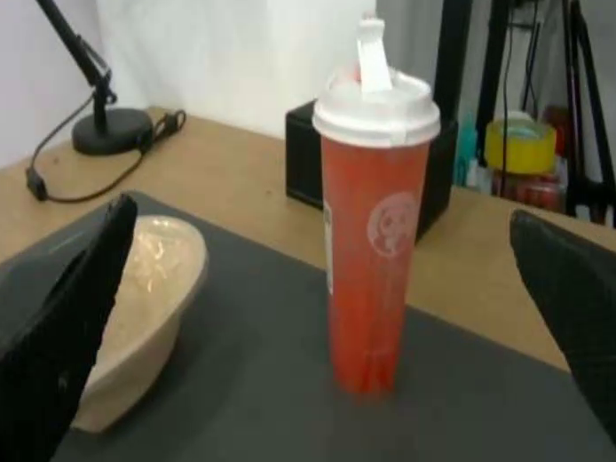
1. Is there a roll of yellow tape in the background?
Yes, there is a yellow roll that looks like tape on the right in the background.
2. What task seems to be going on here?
handling a bowl with a gripper
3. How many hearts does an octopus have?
An octopus has three hearts.
4. Estimate the depth separation of the point at (252, 110) relative to the point at (189, 198).
203 mm
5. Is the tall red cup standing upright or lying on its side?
standing upright
